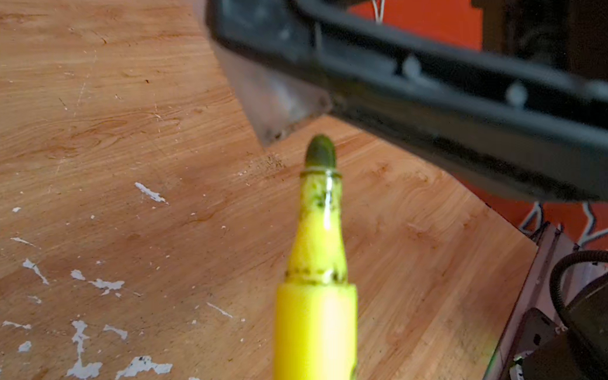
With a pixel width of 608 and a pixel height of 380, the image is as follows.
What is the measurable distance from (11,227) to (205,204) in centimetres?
13.9

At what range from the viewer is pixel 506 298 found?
0.408m

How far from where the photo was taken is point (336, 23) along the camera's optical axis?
62 millimetres

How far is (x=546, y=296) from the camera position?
1.442ft

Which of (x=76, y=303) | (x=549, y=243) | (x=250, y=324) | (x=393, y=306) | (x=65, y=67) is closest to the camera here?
(x=76, y=303)

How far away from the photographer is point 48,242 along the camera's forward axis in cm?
26.3

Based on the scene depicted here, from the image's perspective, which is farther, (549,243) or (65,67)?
(549,243)

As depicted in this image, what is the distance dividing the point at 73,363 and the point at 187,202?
5.87 inches

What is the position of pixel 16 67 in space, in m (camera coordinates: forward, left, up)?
(0.374, 0.268, 0.105)

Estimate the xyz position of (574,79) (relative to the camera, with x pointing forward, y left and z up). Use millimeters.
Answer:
(57, -38, 14)

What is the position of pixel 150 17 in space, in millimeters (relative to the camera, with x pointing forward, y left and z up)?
(542, 203, 211)

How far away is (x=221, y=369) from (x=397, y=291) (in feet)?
0.586

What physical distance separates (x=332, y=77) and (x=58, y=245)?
0.271 metres

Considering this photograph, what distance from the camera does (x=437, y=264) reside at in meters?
0.405

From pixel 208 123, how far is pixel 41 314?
247mm

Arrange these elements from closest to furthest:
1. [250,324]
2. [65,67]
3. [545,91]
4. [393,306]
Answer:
[545,91] < [250,324] < [393,306] < [65,67]

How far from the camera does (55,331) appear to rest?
0.225 metres

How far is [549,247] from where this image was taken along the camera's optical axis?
0.524m

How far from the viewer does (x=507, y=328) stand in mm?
378

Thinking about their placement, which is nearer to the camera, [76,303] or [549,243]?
[76,303]

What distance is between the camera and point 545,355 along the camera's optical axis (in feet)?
1.002

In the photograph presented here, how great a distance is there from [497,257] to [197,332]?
35.8cm
